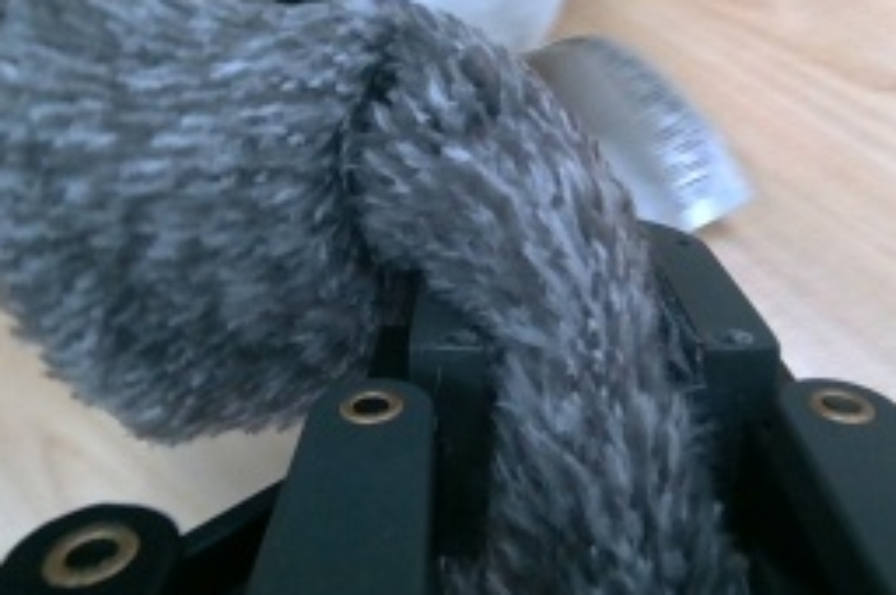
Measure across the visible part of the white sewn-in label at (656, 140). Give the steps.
True size ~ 6.0 cm
Edges: (579, 35), (713, 219)
Size in the image = sqrt((713 - 579)**2 + (219 - 35)**2) = 228 px
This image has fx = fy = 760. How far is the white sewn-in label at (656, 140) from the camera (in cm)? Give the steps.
Depth = focal length * true size / size in the image = 760 * 6.0 / 228 = 20.0 cm
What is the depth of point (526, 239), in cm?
8.0
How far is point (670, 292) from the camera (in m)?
0.087
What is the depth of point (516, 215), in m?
0.081
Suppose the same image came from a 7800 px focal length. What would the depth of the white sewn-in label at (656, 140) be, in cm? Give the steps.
Depth = focal length * true size / size in the image = 7800 * 6.0 / 228 = 205.3 cm
